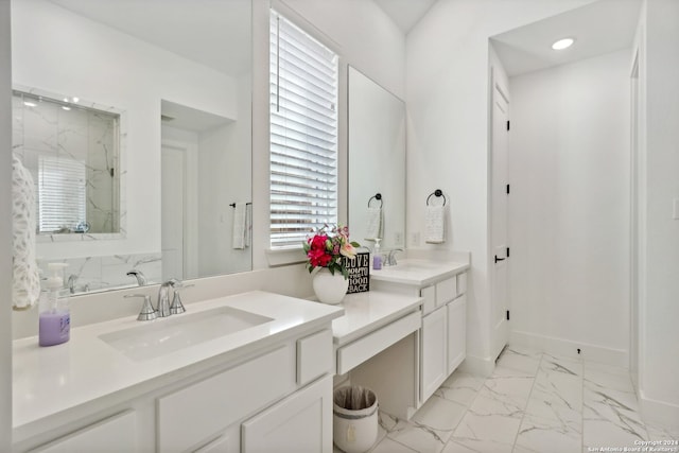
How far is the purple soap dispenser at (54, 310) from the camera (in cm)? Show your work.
Endpoints: (54, 262), (54, 346)
True size ≈ 22.1 cm
Size in the image = 346 − 262 = 84 px
Focal length ≈ 340 px
Distance = focal length × true size / size in the image = 340 × 22.1 / 84 = 89.5 cm
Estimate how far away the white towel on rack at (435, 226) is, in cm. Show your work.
Endpoints: (435, 205), (434, 243)
True size ≈ 30.4 cm
Size in the image = √((435 − 434)² + (243 − 205)²) = 38 px
Distance = focal length × true size / size in the image = 340 × 30.4 / 38 = 272.0 cm
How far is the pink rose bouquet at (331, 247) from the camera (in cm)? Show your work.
Endpoints: (303, 246), (359, 246)
True size ≈ 27.7 cm
Size in the image = 359 − 303 = 56 px
Distance = focal length × true size / size in the image = 340 × 27.7 / 56 = 168.2 cm
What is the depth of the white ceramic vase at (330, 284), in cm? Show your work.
Endpoints: (326, 268), (327, 304)
True size ≈ 17.7 cm
Size in the image = √((327 − 326)² + (304 − 268)²) = 36 px
Distance = focal length × true size / size in the image = 340 × 17.7 / 36 = 167.2 cm
